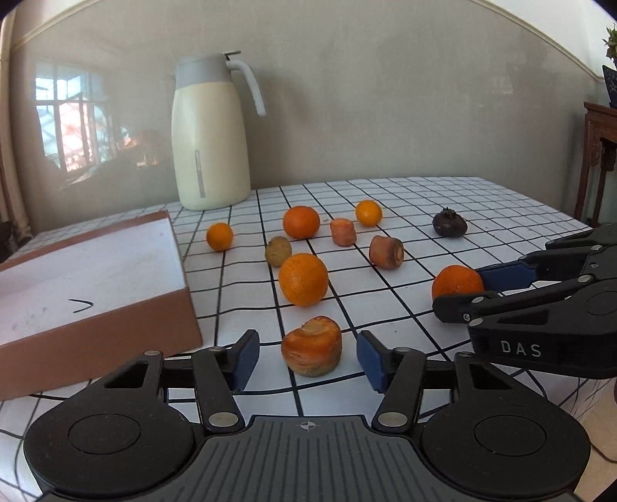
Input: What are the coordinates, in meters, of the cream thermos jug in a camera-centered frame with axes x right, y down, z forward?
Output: (-0.158, -0.207, 0.410)
